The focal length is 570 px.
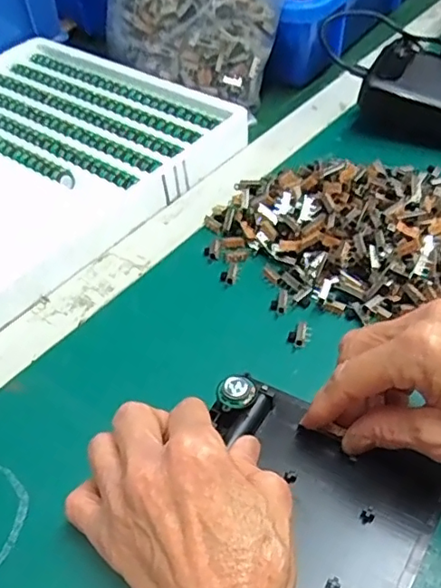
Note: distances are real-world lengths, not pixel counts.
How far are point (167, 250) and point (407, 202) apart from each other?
0.550 feet

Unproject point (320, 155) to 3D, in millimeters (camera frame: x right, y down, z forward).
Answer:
(82, -110, 501)

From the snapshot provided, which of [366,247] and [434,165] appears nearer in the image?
[366,247]

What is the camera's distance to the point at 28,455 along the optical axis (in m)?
0.306

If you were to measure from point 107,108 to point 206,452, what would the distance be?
1.358ft

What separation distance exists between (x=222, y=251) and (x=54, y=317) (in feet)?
0.408

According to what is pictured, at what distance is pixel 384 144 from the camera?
1.670ft

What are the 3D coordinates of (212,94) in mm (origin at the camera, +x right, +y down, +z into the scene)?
(-7, -174, 558)

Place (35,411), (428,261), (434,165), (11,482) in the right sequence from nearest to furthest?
1. (11,482)
2. (35,411)
3. (428,261)
4. (434,165)

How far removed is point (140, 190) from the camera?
0.465m

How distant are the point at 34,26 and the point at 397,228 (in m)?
0.482

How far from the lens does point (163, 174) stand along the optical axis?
46.5cm

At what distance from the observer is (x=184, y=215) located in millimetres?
456

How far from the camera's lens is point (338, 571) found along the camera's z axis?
0.811 ft

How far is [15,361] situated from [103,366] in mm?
57

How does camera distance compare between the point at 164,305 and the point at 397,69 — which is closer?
the point at 164,305

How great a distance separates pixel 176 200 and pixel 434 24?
39.7 cm

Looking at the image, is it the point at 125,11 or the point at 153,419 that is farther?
the point at 125,11

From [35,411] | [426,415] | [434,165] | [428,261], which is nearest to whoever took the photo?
[426,415]

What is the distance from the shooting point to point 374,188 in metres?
0.396

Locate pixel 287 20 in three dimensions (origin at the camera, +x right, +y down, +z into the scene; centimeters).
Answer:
(5.8, -23.2, 55.1)

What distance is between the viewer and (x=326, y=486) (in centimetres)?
27.9

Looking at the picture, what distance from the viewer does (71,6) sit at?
2.332ft
